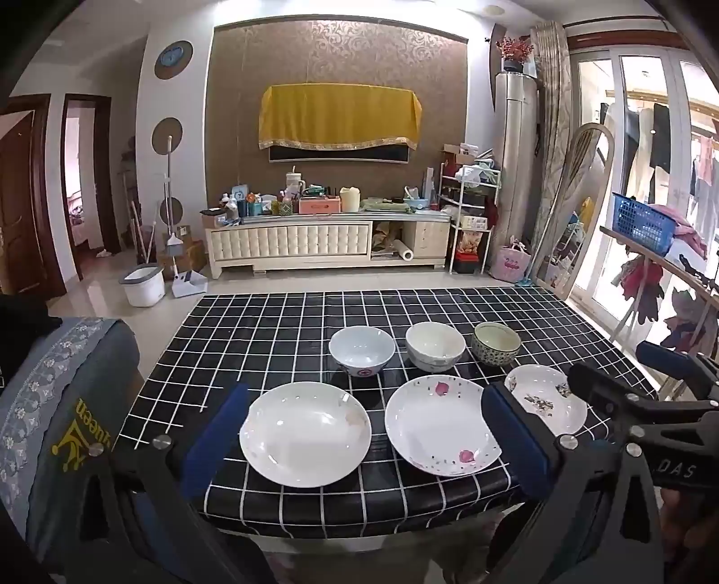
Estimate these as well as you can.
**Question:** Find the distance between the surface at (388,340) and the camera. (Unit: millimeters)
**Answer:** ~495 millimeters

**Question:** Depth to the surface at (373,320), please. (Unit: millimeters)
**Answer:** ~641 millimeters

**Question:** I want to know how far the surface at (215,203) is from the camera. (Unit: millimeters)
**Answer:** ~1863 millimeters

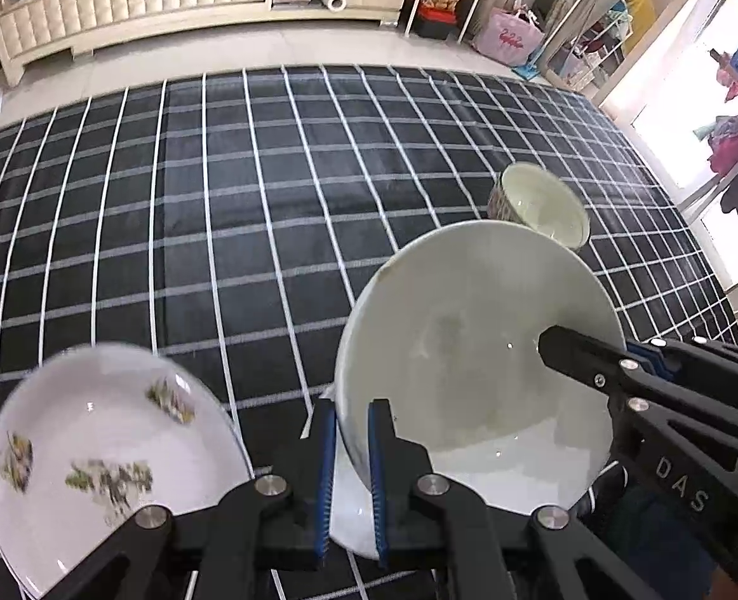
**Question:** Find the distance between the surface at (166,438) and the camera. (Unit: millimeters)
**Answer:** ~201 millimeters

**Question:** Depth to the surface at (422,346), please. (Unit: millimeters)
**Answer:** ~154 millimeters

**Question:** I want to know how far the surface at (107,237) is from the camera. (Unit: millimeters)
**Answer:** ~274 millimeters

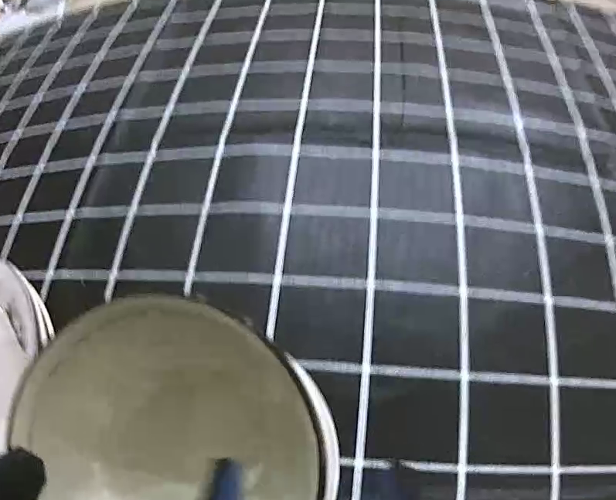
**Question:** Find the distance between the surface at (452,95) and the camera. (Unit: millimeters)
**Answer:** ~328 millimeters

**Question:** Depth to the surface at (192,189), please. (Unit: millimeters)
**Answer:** ~298 millimeters

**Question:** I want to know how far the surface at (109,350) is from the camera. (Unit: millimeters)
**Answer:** ~147 millimeters

